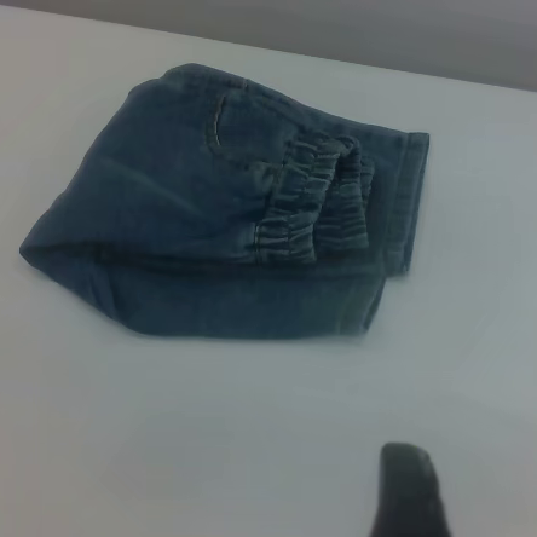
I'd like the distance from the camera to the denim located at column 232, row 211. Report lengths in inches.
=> I'd estimate 22.2 in.
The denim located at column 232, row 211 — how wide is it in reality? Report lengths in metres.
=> About 0.272 m.
